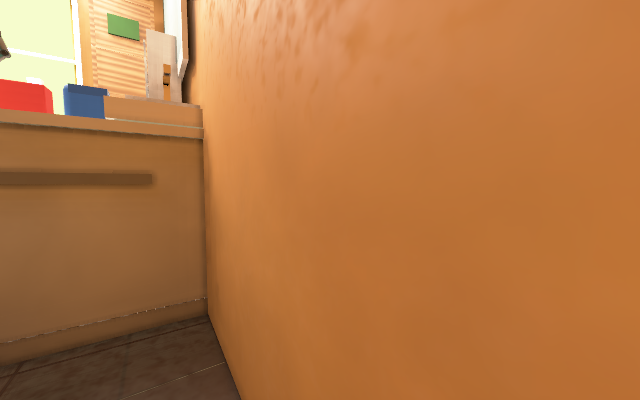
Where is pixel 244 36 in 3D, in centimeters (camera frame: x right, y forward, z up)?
(-17.7, 60.4, 38.4)

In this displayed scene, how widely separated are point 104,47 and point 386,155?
3019 mm

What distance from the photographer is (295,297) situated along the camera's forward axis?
428 mm

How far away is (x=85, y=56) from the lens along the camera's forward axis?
233.1 cm

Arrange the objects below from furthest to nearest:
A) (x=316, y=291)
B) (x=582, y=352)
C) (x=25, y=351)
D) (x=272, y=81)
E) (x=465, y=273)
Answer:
(x=25, y=351), (x=272, y=81), (x=316, y=291), (x=465, y=273), (x=582, y=352)

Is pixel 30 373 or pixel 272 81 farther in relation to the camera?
pixel 30 373

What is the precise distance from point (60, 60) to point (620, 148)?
131.85 inches

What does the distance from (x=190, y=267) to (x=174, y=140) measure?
569mm

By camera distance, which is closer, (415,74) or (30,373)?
(415,74)

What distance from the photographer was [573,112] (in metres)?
0.137

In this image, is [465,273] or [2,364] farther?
[2,364]

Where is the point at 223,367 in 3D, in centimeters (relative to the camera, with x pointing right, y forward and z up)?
(-33.1, 88.2, -57.4)

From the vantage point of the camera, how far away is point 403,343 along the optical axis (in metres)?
0.240

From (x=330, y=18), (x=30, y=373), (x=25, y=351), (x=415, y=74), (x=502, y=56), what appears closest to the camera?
(x=502, y=56)

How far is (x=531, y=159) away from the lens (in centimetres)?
15.3

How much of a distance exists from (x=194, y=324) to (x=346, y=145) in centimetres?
119.2

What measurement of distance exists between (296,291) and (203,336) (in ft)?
2.846

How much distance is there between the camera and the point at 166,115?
1072mm

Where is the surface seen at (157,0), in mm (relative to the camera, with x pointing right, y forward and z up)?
(-1632, 2583, 2004)

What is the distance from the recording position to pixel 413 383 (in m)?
0.232

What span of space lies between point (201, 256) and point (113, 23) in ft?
7.837

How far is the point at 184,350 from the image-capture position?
3.170 ft

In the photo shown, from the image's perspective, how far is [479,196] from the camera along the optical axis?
0.179 meters
